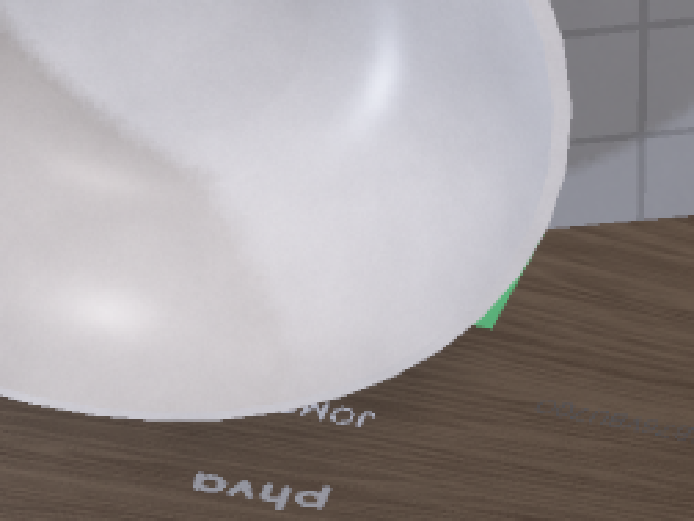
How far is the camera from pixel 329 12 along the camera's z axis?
212mm

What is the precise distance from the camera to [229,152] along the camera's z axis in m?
0.238

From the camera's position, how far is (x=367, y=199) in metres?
0.232

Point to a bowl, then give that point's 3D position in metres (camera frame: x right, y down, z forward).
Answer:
(83,75), at (-0.052, -0.037, 0.227)

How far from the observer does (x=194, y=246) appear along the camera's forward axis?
0.809ft

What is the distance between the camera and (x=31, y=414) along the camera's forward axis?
31.8 centimetres

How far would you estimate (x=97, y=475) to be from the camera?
340mm
